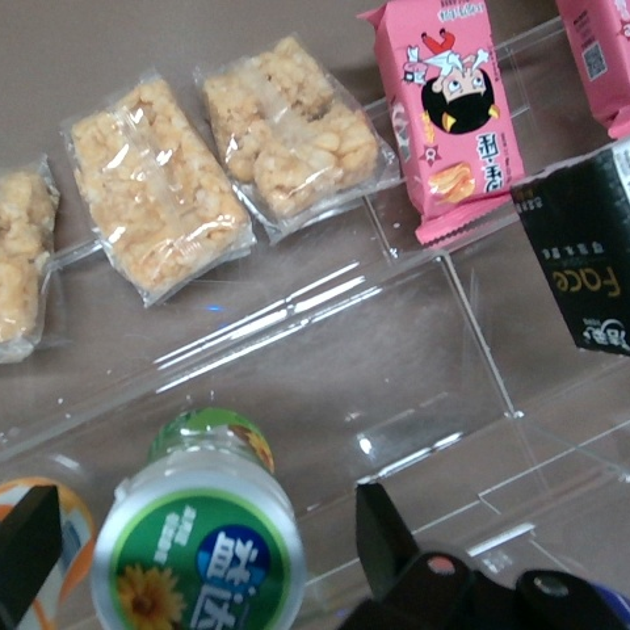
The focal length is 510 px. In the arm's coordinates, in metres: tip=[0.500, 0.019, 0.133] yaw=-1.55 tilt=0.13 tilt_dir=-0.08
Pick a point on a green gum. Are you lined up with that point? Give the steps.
Green gum: pixel (200, 558)
Going straight down, the gripper lands at: (212, 489)
Offset right in the image ≈ -0.002 m
Offset up in the image ≈ -0.007 m
Image right, in the arm's axes = (cos(yaw), sin(yaw)) = (cos(-1.55), sin(-1.55)) = (0.021, -1.000)
Image up, in the arm's axes = (-sin(yaw), cos(yaw)) = (1.000, 0.021)
Move = offset right * image right + offset up * image up = -0.002 * (0.021, -1.000) + (-0.007) * (1.000, 0.021) = (-0.007, 0.002) m
Target = tip + move = (0.500, 0.019) + (-0.007, 0.002) = (0.493, 0.021) m
Length of the move = sqrt((-0.007)^2 + 0.002^2) = 0.007 m
Lined up (within 0.02 m)? 0.007 < 0.02, so yes
